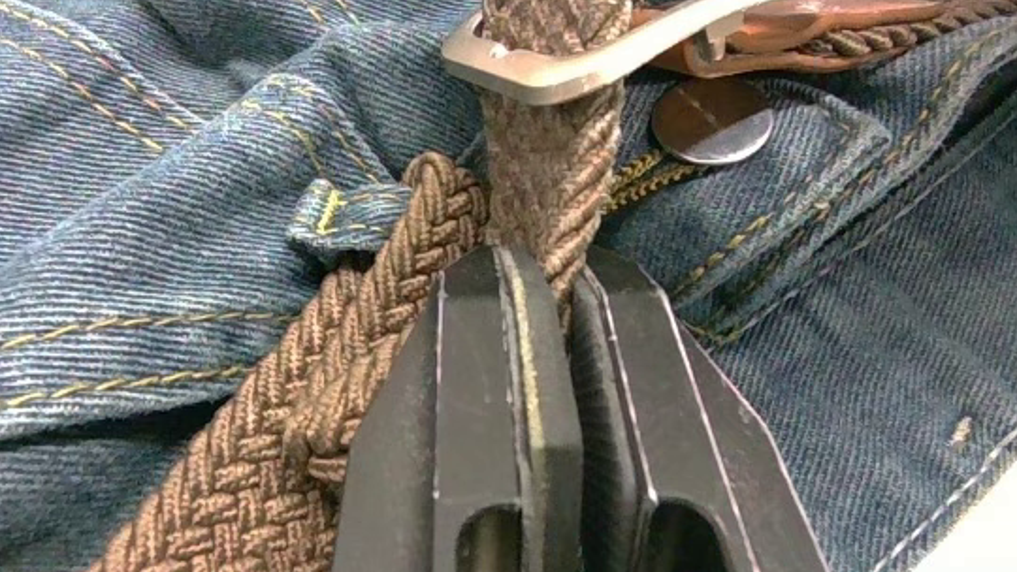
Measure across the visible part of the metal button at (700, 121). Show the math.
Actual size ≈ 1.7 cm
Opposite edges: (652, 121), (774, 121)
Apparent size = 774 − 652 = 122 px
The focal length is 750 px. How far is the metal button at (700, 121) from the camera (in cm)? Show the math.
Depth = focal length × actual size ÷ apparent size = 750 × 1.7 ÷ 122 = 10.5 cm
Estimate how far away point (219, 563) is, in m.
0.073
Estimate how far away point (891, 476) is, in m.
0.095
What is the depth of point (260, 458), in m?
0.079
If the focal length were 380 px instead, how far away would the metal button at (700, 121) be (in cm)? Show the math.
Depth = focal length × actual size ÷ apparent size = 380 × 1.7 ÷ 122 = 5.3 cm
